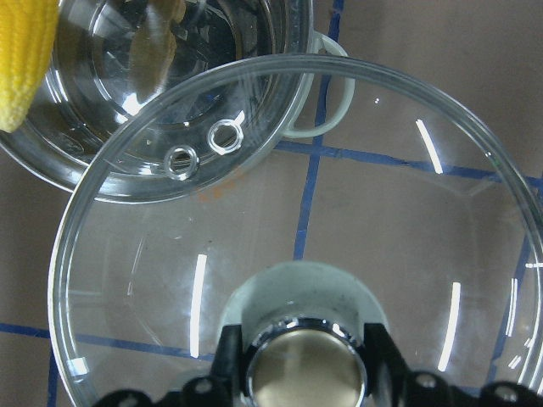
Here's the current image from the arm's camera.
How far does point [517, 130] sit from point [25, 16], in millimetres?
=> Roughly 436 millimetres in a straight line.
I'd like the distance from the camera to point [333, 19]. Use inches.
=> Roughly 14.8 inches from the viewpoint.
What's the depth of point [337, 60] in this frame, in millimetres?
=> I'd estimate 178 millimetres.
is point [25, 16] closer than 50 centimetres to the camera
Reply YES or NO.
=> YES
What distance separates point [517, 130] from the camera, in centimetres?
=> It's 39.2 centimetres away.
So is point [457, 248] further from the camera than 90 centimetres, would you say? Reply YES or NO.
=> NO
